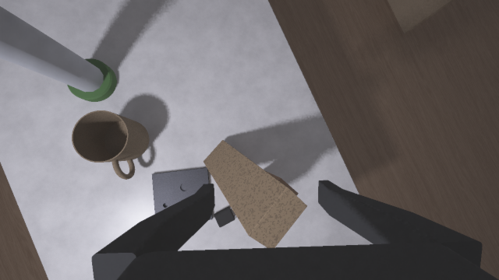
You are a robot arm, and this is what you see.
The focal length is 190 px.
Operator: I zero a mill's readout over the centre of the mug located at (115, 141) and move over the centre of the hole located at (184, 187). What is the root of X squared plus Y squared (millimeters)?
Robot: 161mm
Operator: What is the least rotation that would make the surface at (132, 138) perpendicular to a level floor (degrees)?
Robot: 0 deg
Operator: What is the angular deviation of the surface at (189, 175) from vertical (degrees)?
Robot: 90 deg
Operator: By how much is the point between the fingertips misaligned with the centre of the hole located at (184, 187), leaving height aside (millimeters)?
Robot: 135mm
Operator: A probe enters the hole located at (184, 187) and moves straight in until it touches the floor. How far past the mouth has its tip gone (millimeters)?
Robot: 3mm
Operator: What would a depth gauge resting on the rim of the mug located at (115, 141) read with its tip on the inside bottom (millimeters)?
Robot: 82mm
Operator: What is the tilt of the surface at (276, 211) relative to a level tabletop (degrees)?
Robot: 24 deg
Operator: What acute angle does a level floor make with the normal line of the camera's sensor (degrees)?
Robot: 83 deg
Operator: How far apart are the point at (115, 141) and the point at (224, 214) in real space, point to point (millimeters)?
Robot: 282mm
